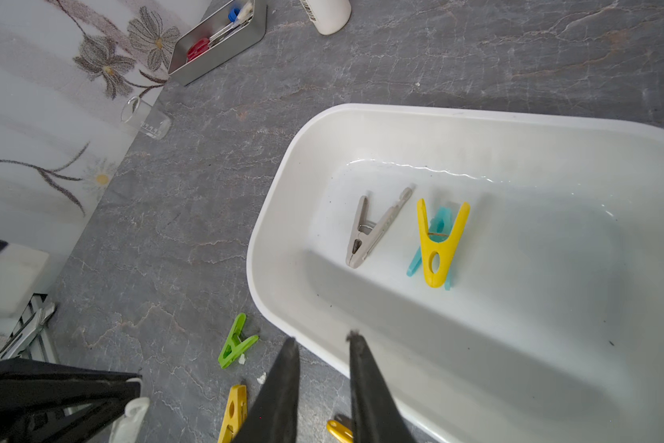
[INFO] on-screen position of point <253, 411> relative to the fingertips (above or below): Below
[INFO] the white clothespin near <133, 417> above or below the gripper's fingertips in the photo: Below
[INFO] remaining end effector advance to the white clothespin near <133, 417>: 1.7 inches
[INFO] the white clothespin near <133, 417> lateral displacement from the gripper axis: Left: 5.2 inches
